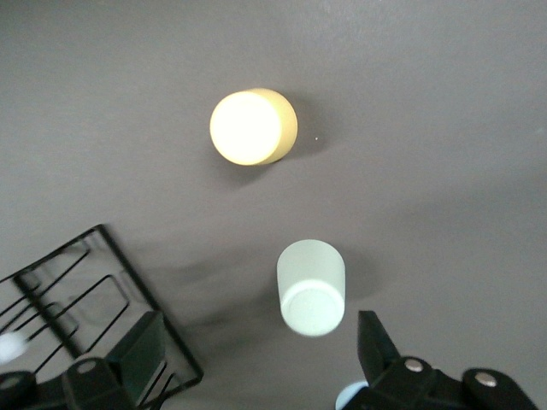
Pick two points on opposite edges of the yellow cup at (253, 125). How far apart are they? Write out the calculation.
True size ~ 5.9 cm
Edges: (253, 89), (253, 165)
Apparent size = 165 - 89 = 76 px
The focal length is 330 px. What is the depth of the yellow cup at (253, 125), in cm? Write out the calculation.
Distance = focal length * true size / apparent size = 330 * 5.9 / 76 = 25.6 cm
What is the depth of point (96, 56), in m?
0.332
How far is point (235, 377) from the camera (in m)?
0.416
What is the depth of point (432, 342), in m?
0.389
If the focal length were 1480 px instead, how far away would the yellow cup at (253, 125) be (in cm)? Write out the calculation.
Distance = focal length * true size / apparent size = 1480 * 5.9 / 76 = 114.9 cm
